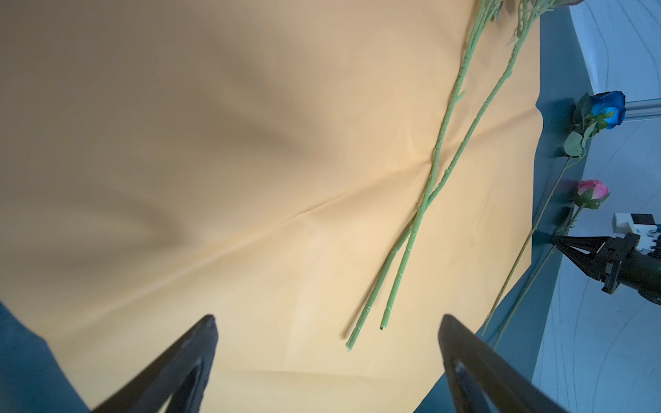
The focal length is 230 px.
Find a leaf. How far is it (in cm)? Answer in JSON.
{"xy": [575, 139], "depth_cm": 44.4}
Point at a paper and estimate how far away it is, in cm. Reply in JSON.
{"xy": [219, 141], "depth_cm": 13.0}
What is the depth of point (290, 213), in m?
0.16
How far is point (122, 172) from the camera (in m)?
0.11
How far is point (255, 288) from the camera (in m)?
0.15
